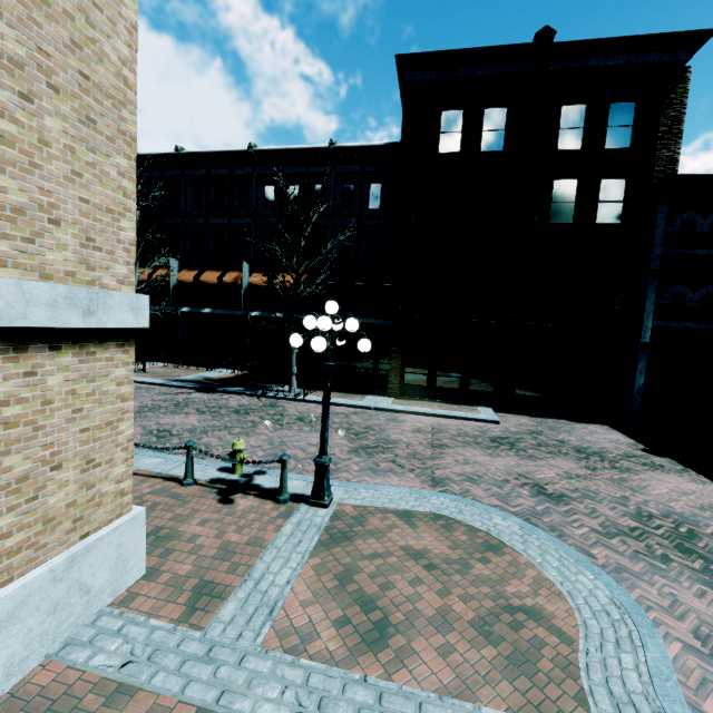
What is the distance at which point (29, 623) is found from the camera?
3.22 m

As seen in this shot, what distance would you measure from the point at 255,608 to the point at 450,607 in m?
2.31

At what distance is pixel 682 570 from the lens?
18.1 feet

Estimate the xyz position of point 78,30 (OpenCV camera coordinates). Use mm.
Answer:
(-2590, -3037, 3322)

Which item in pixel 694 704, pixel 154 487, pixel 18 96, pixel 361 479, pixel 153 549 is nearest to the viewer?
pixel 18 96

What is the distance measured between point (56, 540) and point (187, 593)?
1584 mm

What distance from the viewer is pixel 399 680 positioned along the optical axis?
339cm

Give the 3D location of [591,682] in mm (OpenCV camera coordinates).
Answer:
(2281, 3169, 3467)

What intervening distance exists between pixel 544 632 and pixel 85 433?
5517mm

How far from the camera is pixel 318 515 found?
6160 millimetres

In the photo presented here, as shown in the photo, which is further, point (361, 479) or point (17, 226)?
point (361, 479)

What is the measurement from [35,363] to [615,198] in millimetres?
19141

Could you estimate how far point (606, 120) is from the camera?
14609 mm

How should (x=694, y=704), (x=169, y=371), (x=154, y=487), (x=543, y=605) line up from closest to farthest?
(x=694, y=704), (x=543, y=605), (x=154, y=487), (x=169, y=371)

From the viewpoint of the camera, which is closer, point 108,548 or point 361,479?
point 108,548

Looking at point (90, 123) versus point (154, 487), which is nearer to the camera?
point (90, 123)

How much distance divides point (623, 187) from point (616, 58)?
4909 millimetres

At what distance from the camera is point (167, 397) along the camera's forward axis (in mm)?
14711

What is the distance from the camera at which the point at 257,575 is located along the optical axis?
4.62m

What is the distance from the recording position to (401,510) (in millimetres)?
6668

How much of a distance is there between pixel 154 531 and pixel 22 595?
7.76 ft

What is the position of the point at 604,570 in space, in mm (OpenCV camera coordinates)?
(3748, 3243, 5391)

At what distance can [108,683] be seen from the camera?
10.5 ft
